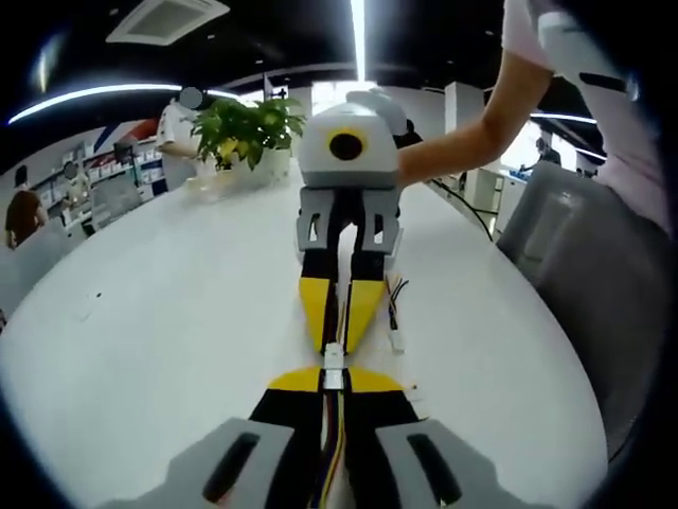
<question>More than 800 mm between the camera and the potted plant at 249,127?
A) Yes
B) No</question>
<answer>B</answer>
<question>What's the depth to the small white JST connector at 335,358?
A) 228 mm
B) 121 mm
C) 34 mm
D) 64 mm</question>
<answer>B</answer>
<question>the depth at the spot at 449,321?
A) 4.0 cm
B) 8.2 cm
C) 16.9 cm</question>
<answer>C</answer>
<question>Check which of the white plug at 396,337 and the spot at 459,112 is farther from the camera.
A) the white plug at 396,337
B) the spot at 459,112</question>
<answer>B</answer>
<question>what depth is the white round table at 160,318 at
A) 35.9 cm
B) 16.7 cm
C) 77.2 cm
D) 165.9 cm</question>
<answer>B</answer>
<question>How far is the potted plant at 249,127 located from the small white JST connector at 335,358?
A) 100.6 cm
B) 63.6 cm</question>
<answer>B</answer>
